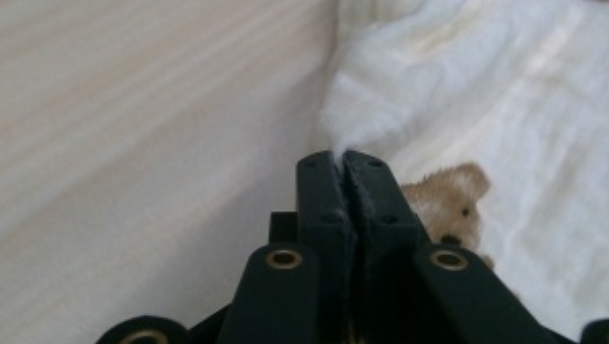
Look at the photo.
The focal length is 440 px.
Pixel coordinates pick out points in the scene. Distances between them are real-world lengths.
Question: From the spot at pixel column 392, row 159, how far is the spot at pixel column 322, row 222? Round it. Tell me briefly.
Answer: Approximately 4 cm.

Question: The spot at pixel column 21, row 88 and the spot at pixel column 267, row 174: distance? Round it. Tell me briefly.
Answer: roughly 8 cm

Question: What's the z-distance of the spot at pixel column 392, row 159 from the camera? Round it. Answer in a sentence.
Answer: I'd estimate 11 cm.

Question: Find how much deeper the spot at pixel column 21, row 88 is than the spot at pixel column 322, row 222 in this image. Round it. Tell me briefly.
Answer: Estimated 6 cm.

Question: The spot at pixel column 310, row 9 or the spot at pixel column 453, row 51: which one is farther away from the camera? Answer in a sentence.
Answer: That would be the spot at pixel column 310, row 9.

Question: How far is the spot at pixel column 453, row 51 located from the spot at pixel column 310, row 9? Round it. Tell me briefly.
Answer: 7 cm

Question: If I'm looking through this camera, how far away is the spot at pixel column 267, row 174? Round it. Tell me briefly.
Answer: 13 cm.

